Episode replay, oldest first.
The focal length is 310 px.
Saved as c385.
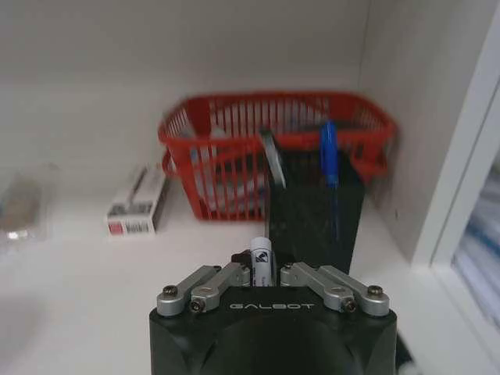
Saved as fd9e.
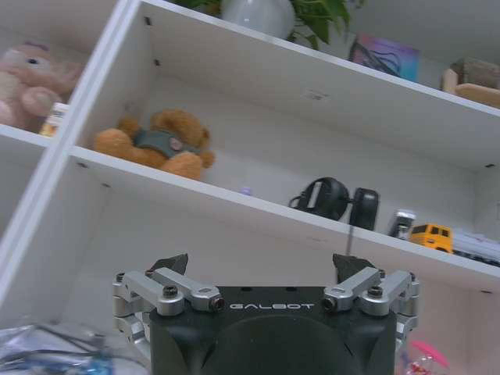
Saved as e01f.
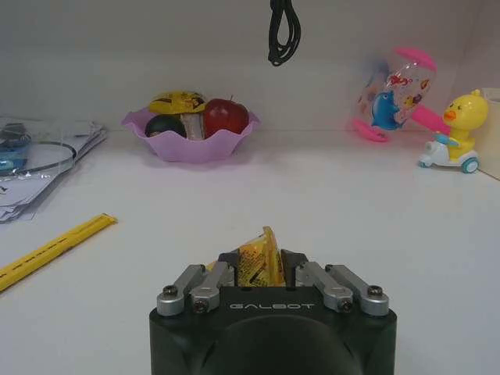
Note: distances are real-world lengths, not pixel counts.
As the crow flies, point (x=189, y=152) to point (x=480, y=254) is thirty-six centimetres.
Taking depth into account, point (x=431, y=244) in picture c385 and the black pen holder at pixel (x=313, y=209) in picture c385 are fourteen centimetres apart.
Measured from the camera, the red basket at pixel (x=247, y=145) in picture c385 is twenty-nine centimetres away.
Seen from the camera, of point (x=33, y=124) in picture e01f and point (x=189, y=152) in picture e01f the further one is point (x=33, y=124) in picture e01f.
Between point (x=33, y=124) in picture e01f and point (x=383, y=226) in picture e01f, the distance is fifty-six centimetres.
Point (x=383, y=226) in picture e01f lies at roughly thirty-four centimetres from the camera.
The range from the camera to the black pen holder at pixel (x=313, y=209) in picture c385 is twenty-three centimetres.
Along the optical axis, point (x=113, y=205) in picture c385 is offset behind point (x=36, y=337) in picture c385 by twelve centimetres.
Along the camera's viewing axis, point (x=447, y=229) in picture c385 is twenty-seven centimetres out.
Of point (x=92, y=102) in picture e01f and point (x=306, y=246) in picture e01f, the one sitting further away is point (x=92, y=102) in picture e01f.
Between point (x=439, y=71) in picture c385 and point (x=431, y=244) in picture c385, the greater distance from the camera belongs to point (x=431, y=244) in picture c385.
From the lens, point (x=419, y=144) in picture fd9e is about eighty-one centimetres away.
